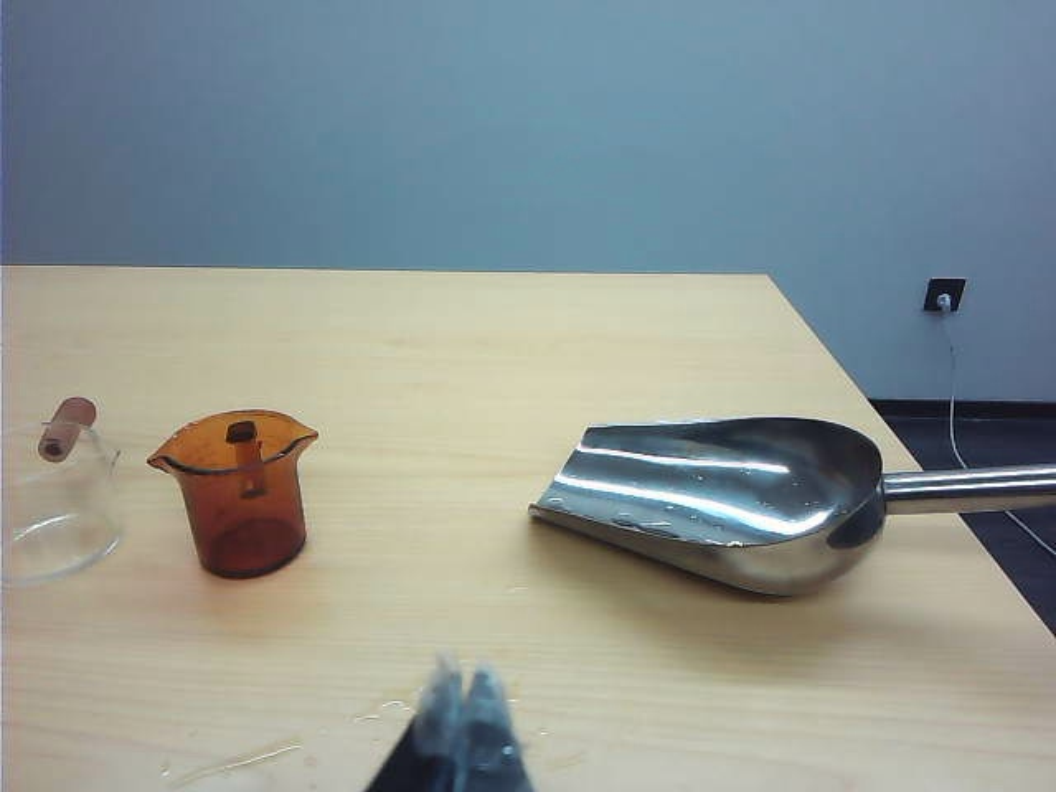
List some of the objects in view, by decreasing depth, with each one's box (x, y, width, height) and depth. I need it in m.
black power outlet: [922, 277, 45, 35], 1.922 m
clear glass cup: [2, 421, 120, 163], 0.389 m
metal scoop: [530, 417, 526, 179], 0.367 m
amber glass cup: [147, 411, 171, 167], 0.324 m

